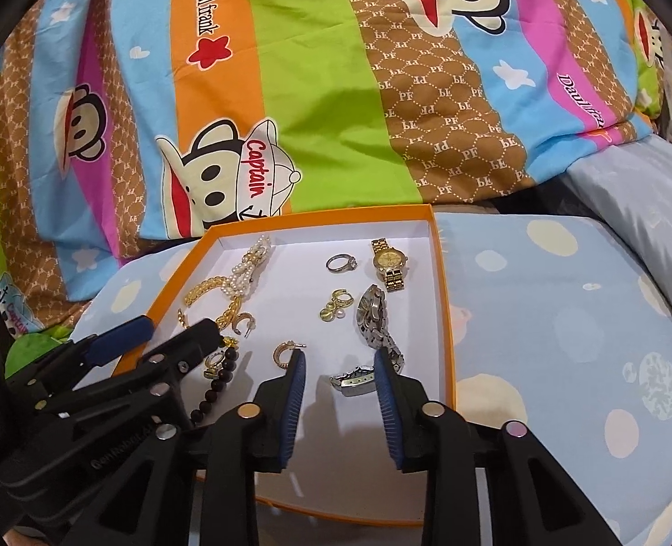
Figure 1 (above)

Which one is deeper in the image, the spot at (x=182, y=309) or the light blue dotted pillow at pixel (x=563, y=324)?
The spot at (x=182, y=309)
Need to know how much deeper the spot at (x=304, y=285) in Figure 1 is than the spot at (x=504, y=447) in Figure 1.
156 mm
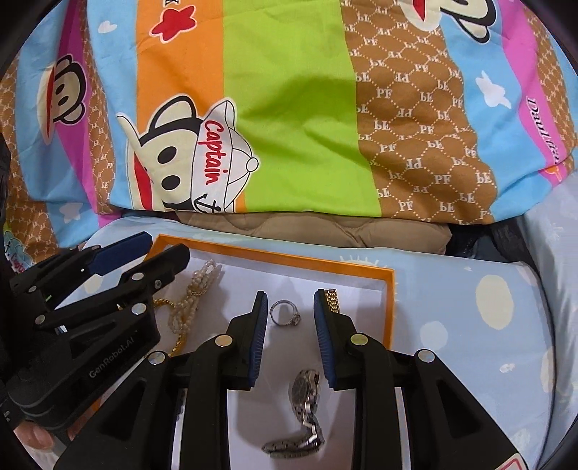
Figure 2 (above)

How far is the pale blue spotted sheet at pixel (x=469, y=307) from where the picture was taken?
136 mm
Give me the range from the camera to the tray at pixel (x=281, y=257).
164 mm
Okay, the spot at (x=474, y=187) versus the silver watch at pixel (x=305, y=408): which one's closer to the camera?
The silver watch at pixel (x=305, y=408)
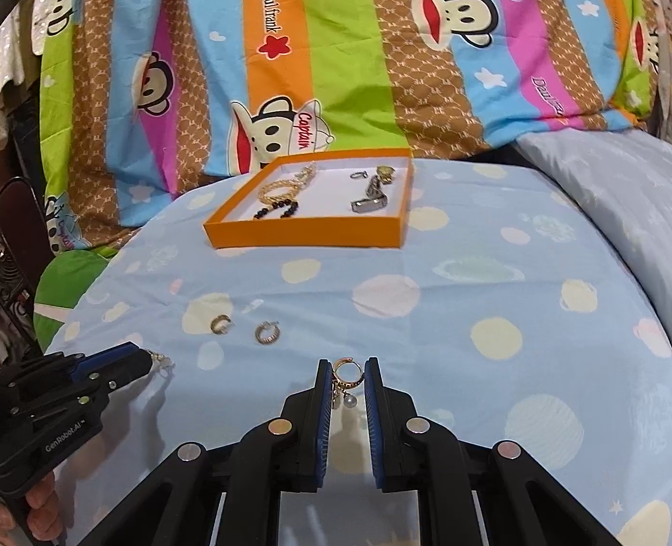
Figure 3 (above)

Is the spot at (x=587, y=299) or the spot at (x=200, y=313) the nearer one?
The spot at (x=587, y=299)
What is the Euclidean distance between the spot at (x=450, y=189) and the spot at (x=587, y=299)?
209 mm
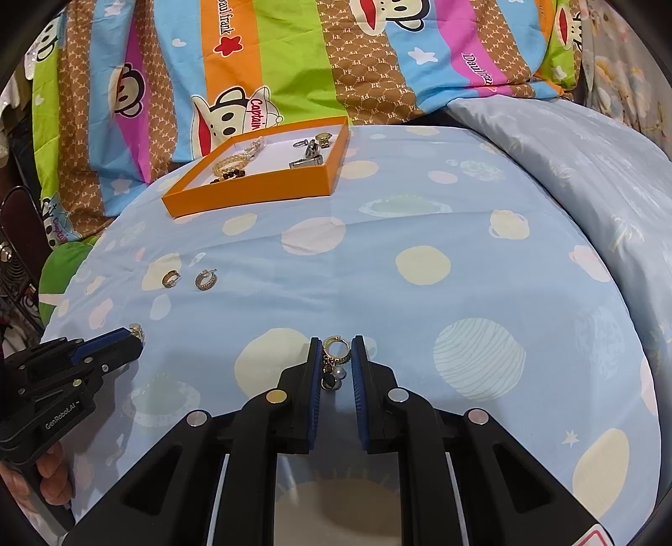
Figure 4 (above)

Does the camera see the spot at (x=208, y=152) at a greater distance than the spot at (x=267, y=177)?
Yes
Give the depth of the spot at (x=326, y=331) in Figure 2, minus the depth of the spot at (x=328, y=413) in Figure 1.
-45 mm
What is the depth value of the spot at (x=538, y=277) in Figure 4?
136 mm
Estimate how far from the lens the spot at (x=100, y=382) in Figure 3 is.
126 mm
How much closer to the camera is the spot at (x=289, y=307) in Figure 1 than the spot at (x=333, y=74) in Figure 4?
210 mm
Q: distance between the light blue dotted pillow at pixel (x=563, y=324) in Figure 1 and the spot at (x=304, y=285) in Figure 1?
187 mm
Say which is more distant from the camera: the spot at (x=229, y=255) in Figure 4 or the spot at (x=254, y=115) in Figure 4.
The spot at (x=254, y=115) in Figure 4
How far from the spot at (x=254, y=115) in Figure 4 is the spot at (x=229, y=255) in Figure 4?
432 mm
